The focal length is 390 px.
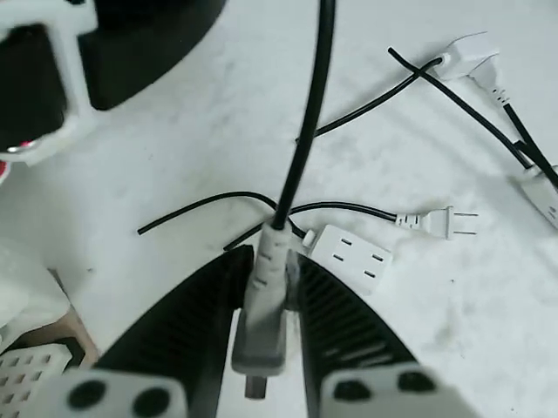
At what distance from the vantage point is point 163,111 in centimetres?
31.8

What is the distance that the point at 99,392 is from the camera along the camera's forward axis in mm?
72

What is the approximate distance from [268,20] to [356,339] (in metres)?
0.345

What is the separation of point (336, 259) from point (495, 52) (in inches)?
8.34

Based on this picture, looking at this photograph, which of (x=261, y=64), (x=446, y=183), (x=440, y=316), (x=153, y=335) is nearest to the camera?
(x=153, y=335)

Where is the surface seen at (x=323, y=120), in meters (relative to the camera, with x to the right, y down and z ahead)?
(0.040, -0.068, 0.320)

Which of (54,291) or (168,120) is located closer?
(54,291)

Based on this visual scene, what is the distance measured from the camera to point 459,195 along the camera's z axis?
0.294 metres

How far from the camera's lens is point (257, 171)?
297 mm

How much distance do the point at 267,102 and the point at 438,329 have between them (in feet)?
0.692

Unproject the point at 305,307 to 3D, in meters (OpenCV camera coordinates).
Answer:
(0.008, 0.028, 0.107)

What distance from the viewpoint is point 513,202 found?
0.959ft

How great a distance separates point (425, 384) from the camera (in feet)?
0.253

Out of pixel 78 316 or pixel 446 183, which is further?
pixel 446 183

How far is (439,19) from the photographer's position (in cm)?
37.5

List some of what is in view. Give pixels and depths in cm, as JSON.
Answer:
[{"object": "white outlet socket", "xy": [352, 256], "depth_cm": 26.8}, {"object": "loose two-prong plug", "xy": [441, 222], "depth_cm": 27.3}, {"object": "grey plug", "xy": [260, 322], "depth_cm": 12.0}]

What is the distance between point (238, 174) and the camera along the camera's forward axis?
0.968 ft

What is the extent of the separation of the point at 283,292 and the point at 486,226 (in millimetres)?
220
